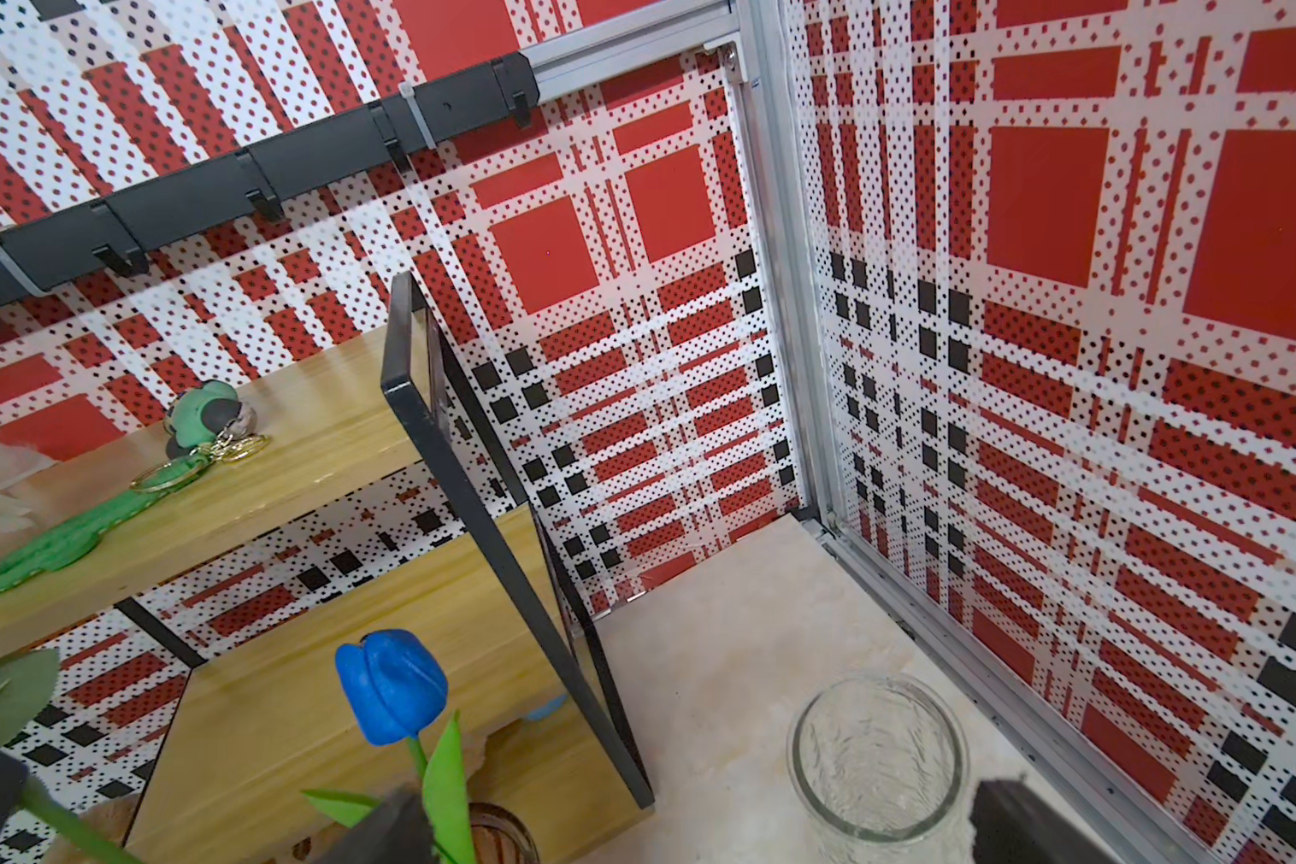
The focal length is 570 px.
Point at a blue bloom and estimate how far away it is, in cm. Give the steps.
Location: (394, 681)
Endpoints: (372, 632), (416, 734)
Size in the image = √((416 - 372)² + (734 - 632)²) = 111 px
Actual size ≈ 4.1 cm
Depth = focal length × actual size / size in the image = 570 × 4.1 / 111 = 21.1 cm
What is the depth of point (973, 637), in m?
0.56
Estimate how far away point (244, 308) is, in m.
0.41
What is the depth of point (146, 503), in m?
0.27
